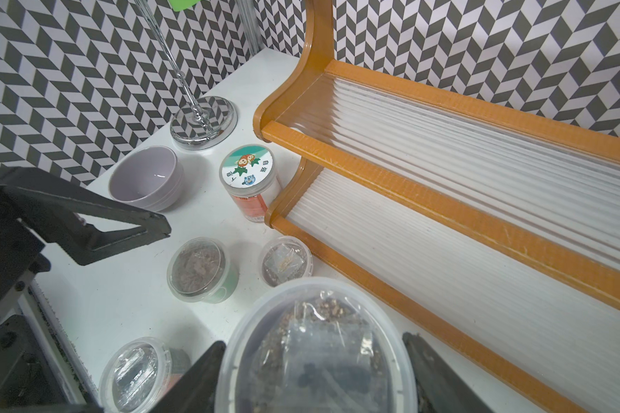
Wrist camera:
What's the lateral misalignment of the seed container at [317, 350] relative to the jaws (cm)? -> right by 0.2 cm
